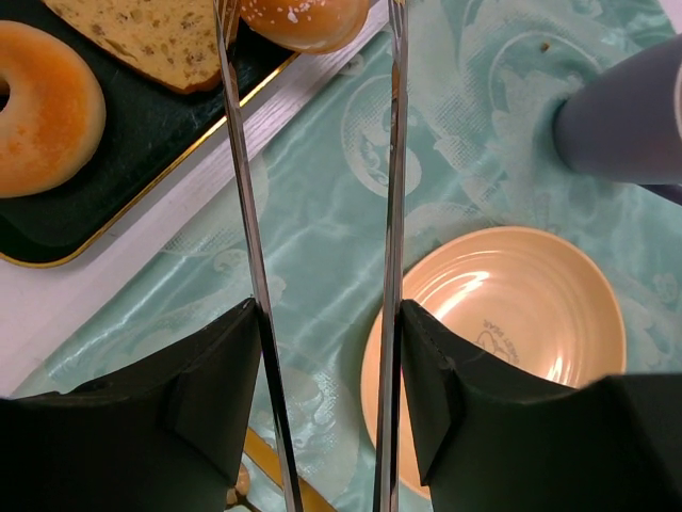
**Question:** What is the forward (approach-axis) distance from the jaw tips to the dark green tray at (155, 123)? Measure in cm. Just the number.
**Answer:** 13.7

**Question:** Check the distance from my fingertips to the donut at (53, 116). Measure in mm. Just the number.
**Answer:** 170

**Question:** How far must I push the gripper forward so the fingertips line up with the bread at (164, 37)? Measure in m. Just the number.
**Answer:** 0.149

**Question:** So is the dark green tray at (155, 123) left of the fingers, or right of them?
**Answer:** left

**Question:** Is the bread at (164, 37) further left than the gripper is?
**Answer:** Yep

